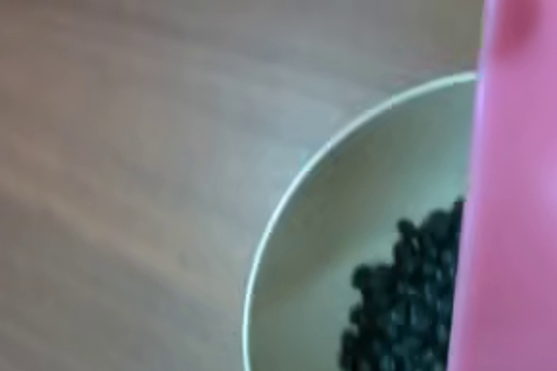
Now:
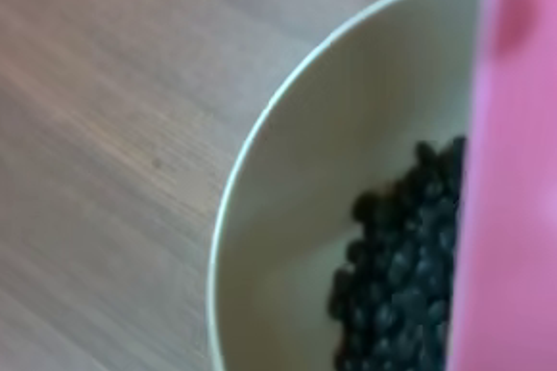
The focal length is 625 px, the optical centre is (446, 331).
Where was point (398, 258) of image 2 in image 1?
[393, 316]
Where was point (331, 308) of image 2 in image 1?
[342, 363]
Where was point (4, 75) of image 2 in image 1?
[44, 203]
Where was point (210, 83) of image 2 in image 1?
[221, 190]
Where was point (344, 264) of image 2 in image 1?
[349, 326]
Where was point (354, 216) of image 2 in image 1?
[353, 285]
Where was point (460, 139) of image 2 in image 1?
[433, 214]
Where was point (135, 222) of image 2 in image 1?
[165, 314]
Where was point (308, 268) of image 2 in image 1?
[319, 332]
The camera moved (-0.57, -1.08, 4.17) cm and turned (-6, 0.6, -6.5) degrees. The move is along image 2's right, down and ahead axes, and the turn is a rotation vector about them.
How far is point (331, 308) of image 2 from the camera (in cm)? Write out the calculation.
In image 1: (342, 363)
Lens distortion: small
Without the rotation = (342, 363) rotated by (6, -0.6, 6.5) degrees = (336, 285)
Disparity in y = 285 - 308 = -23 px
Pixels from centre = 285 - 331 = -46 px
Depth = (focal length * move down - pixels from centre * move ahead) / disparity = (625 * (-1.08) - (-46) * 4.17) / (-23) = (-675 - (-191.82)) / (-23) = -483.18 / (-23) = 21.0 cm
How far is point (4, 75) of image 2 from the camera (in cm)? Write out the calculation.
In image 1: (44, 203)
Lens distortion: too large to triangulate
Depth by eye ≈ 33.5 cm
